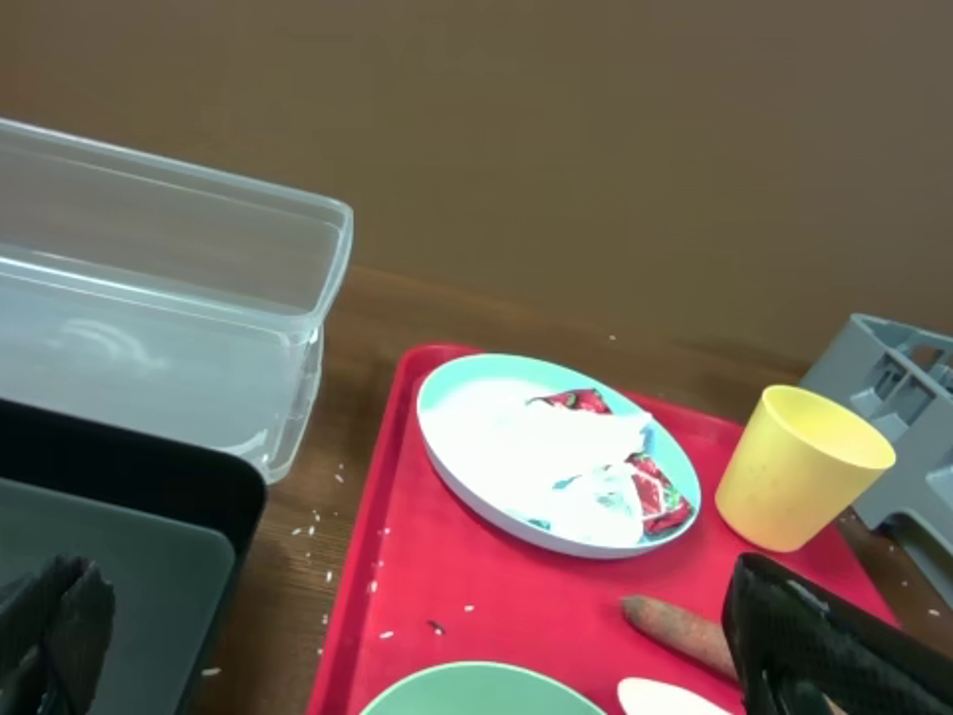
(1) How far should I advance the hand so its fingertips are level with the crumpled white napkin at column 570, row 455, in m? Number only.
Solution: 0.269
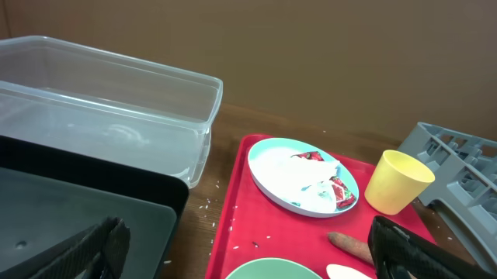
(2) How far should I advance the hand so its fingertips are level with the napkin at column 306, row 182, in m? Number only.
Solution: 0.259
